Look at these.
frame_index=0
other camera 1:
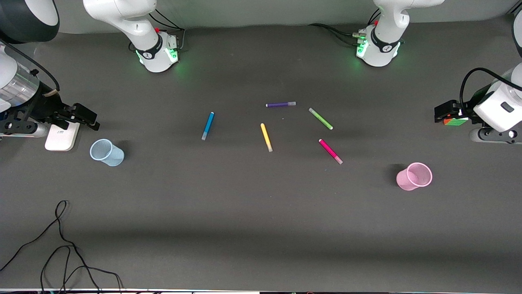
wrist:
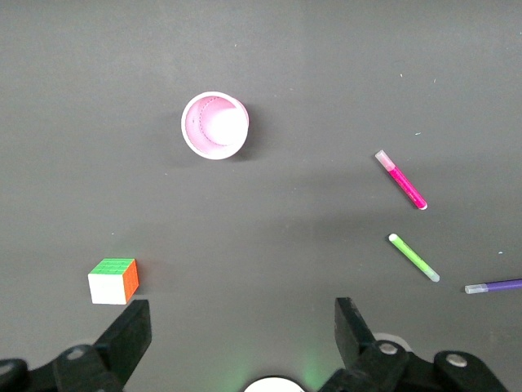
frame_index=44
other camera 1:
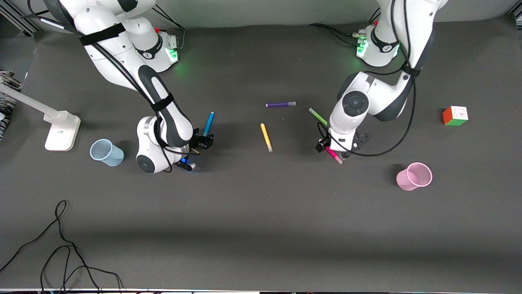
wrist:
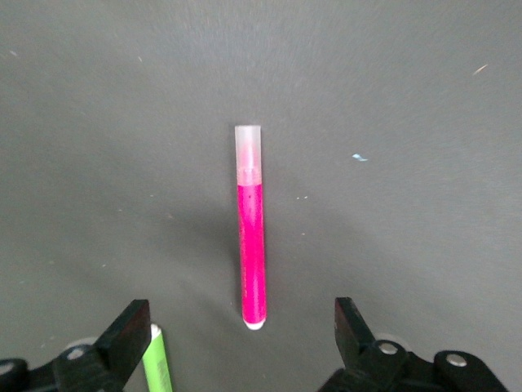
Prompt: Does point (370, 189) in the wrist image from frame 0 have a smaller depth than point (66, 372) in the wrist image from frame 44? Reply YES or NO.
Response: NO.

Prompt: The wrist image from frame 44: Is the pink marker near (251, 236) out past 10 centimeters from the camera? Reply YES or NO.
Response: YES.

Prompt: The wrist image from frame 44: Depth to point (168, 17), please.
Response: Approximately 18.3 centimeters.

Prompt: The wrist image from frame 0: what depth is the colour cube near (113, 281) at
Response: Approximately 54.4 centimeters.

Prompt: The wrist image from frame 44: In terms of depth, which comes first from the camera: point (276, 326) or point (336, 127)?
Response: Point (336, 127).

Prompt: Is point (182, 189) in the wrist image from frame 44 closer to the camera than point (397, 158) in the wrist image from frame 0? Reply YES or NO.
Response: YES.

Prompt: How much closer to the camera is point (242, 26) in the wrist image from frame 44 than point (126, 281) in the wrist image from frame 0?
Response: 38.1 centimeters.

